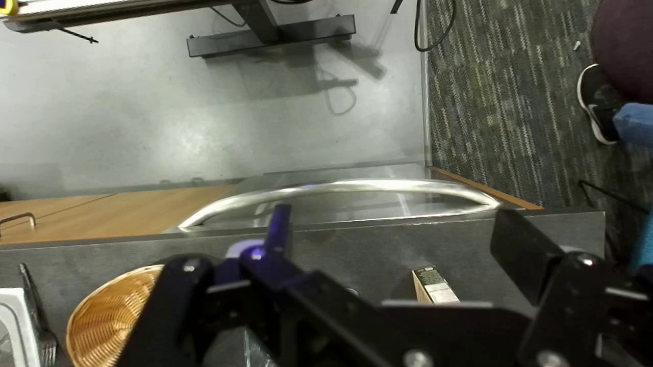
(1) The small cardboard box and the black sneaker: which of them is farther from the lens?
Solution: The black sneaker is the farther one.
